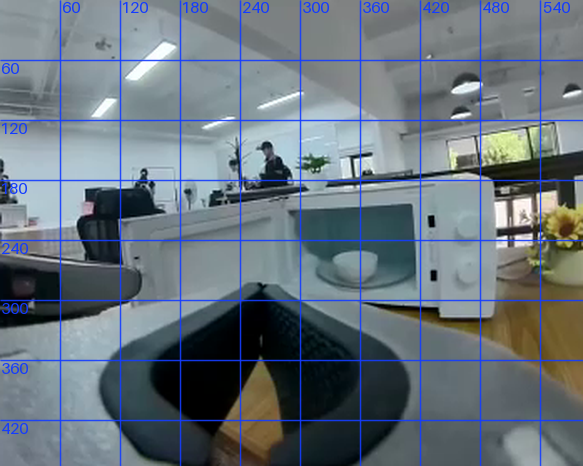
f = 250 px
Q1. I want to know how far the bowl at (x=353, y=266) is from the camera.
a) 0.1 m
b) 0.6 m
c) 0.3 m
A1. b)

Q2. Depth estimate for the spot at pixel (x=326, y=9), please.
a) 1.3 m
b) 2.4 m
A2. b)

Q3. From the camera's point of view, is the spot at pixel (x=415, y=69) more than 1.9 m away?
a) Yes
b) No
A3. a)

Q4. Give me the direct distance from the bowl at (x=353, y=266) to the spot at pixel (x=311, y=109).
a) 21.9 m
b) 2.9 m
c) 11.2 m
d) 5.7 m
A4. d)

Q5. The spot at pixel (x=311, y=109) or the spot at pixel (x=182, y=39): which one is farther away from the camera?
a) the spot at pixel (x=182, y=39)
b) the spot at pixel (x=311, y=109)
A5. b)

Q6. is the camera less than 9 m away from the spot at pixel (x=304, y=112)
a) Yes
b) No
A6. a)

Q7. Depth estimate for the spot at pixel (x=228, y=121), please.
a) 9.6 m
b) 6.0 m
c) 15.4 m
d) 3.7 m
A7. b)

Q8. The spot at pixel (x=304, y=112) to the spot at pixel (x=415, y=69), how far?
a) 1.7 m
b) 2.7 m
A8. b)

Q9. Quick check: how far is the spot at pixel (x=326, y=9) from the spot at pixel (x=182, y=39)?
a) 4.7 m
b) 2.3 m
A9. b)

